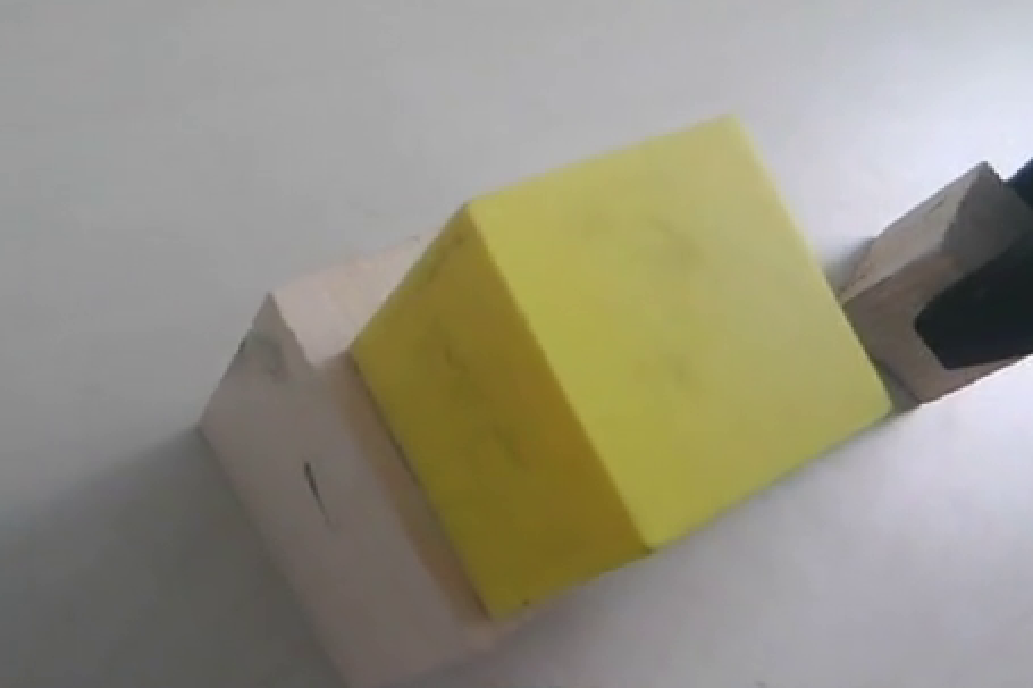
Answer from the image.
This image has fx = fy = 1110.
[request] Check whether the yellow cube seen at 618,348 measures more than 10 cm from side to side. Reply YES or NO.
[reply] NO
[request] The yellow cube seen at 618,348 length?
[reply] 8.2 cm
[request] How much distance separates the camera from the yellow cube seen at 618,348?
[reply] 17.1 cm
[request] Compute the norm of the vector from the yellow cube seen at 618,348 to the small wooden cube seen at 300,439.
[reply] 8.8 cm
